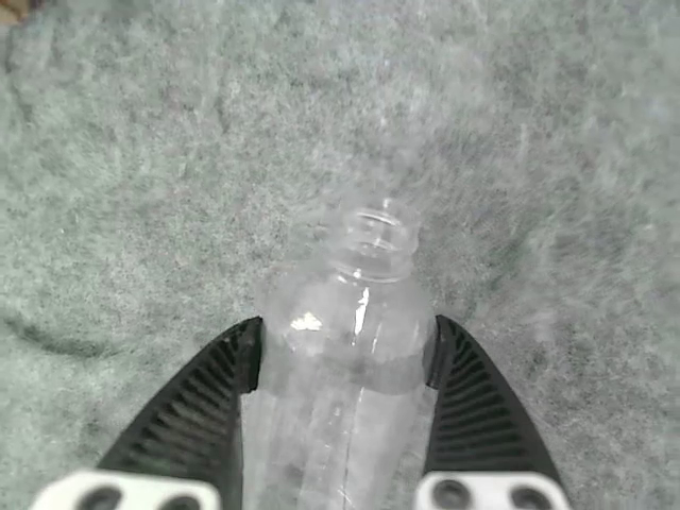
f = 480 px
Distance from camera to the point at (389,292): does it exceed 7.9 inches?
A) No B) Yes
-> A) No
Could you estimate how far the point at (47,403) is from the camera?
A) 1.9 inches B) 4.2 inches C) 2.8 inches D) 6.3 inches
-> D) 6.3 inches
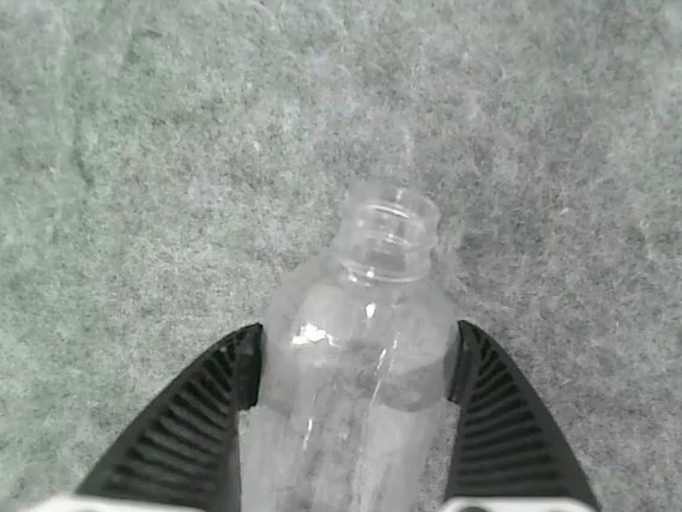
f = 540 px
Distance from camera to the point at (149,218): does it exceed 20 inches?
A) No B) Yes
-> A) No
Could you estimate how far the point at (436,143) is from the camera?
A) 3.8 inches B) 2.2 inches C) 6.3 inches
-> C) 6.3 inches
